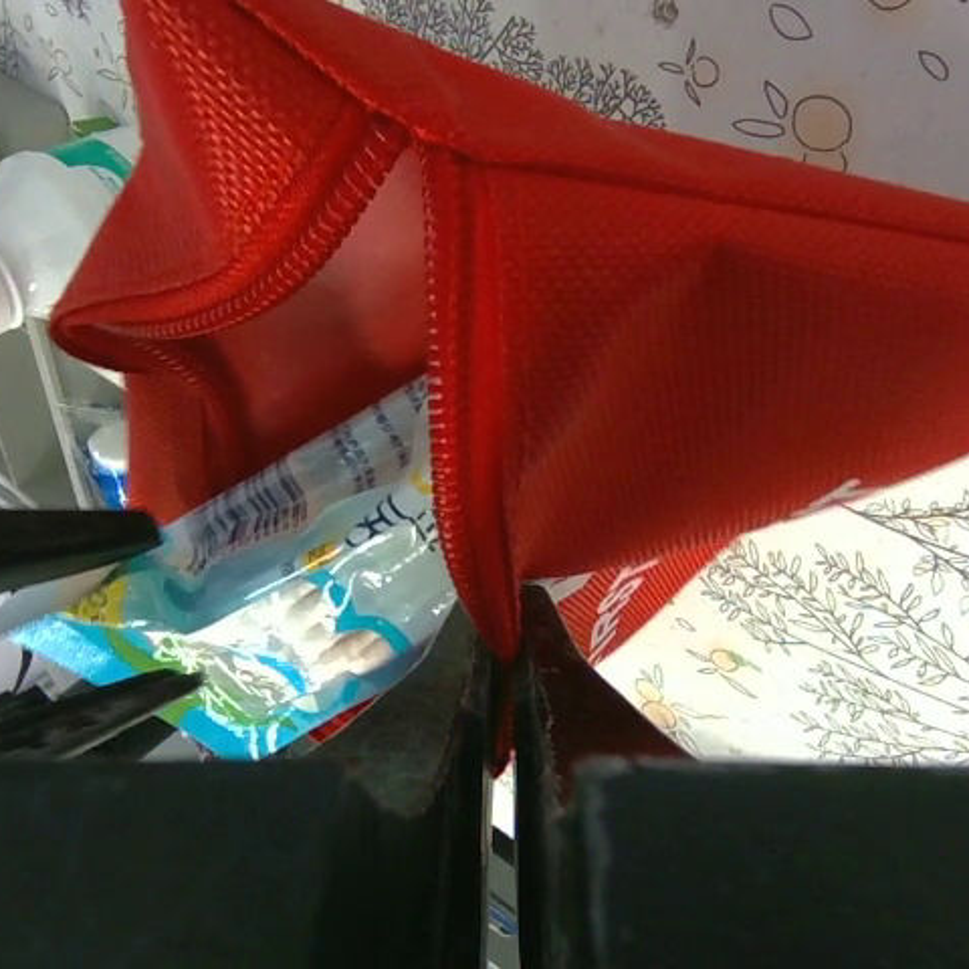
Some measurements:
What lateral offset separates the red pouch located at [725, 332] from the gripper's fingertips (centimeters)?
right by 2.5
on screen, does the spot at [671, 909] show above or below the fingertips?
below
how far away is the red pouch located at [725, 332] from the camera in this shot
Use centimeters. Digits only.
9.8
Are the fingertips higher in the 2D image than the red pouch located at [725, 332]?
no
